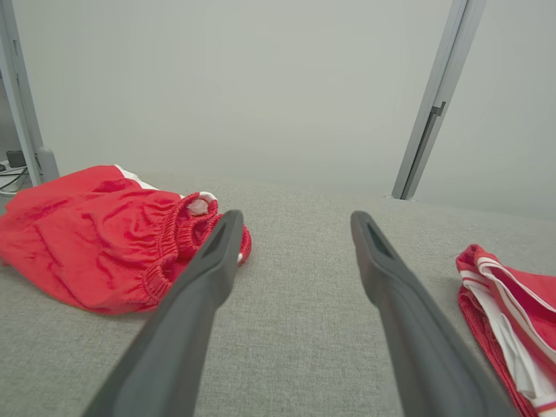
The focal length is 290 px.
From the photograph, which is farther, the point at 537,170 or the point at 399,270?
the point at 537,170

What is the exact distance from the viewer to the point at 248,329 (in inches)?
8.84

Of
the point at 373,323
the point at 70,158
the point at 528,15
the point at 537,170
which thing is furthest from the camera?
the point at 70,158

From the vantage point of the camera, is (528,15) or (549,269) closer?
(549,269)

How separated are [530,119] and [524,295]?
651 mm

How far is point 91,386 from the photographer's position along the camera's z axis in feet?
0.612

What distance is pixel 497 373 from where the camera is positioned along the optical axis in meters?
0.190

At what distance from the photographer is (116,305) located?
0.212 meters

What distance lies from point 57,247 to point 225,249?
0.242 metres

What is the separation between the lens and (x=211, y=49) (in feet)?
2.117

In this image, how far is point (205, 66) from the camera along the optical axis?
0.664 metres

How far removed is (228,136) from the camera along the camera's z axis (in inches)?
29.17

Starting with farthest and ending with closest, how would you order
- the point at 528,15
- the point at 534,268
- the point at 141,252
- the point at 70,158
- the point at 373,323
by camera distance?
the point at 70,158, the point at 528,15, the point at 534,268, the point at 141,252, the point at 373,323

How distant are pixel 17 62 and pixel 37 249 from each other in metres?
0.755

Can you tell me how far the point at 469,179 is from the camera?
71.7 cm

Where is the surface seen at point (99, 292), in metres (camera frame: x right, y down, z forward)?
(-0.138, 0.065, 0.234)

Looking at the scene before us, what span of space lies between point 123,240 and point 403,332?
0.263 meters

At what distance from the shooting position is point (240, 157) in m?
0.764

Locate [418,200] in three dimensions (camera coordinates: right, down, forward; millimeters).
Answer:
(397, -23, 768)

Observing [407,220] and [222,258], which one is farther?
[407,220]

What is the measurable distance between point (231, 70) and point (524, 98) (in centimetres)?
69.7

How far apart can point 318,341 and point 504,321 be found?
15.0 centimetres

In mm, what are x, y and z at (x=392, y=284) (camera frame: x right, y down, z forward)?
(29, 19, 70)
